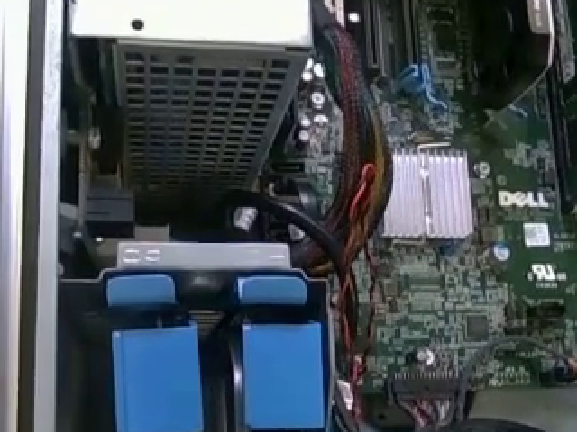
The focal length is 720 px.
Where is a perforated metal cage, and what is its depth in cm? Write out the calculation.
Position in the image: (206, 108)
Edge pixels: (125, 123), (279, 129)
Apparent span = √((279 - 125)² + (129 - 123)²) = 154 px
True span ≈ 5.0 cm
Distance from the camera = focal length × true span / apparent span = 720 × 5.0 / 154 = 23.4 cm
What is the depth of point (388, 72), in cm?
35.0
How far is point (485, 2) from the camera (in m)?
0.330
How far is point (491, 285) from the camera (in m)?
0.340
